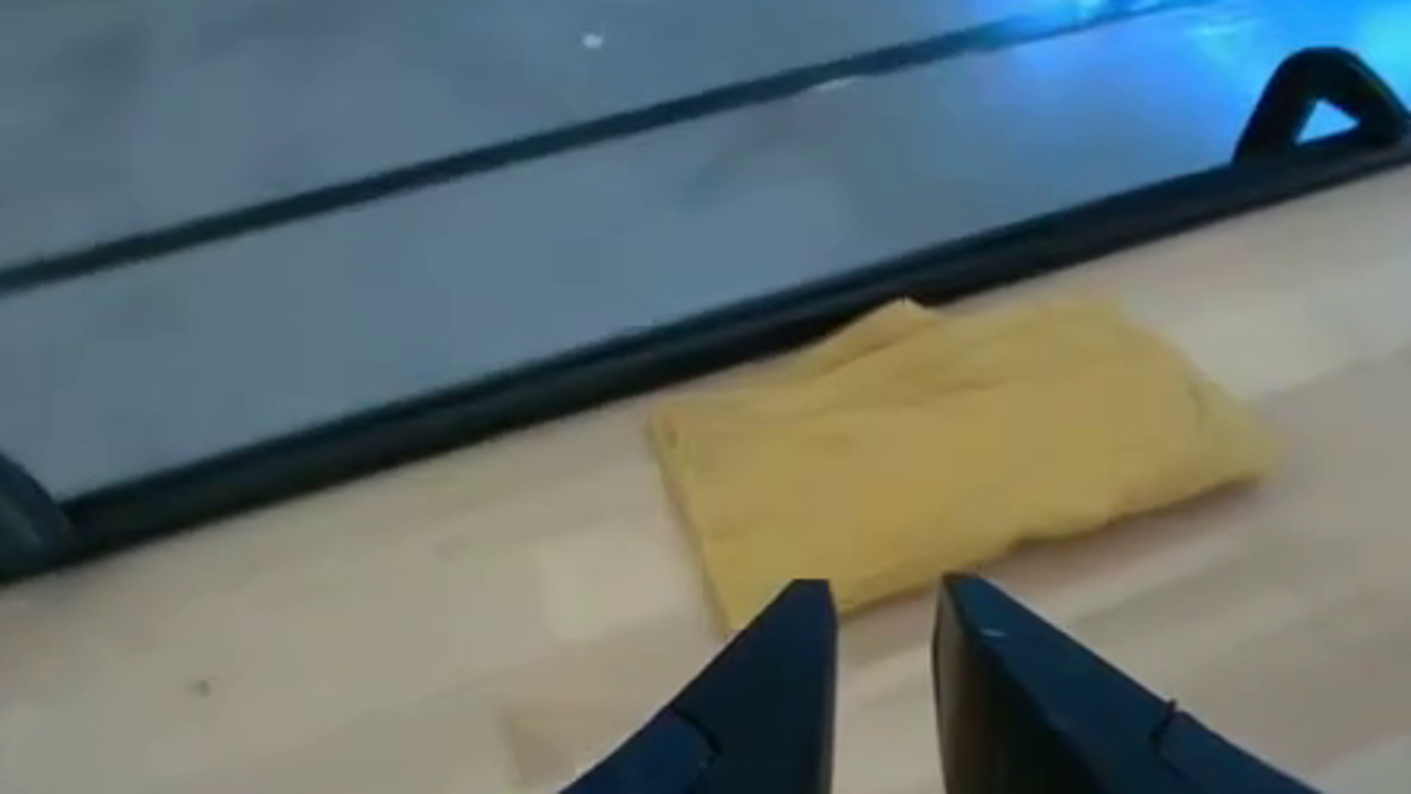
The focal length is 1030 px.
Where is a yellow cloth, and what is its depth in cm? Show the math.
Pixel: (947, 438)
Edge pixels: (685, 518), (1181, 356)
Size in pixels = sqrt((1181 - 685)^2 + (518 - 356)^2) = 522 px
Real size: about 22.2 cm
Distance from the camera = focal length * real size / size in pixels = 1030 * 22.2 / 522 = 43.8 cm
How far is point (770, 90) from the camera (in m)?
1.993
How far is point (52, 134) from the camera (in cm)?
186.0
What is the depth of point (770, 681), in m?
0.079
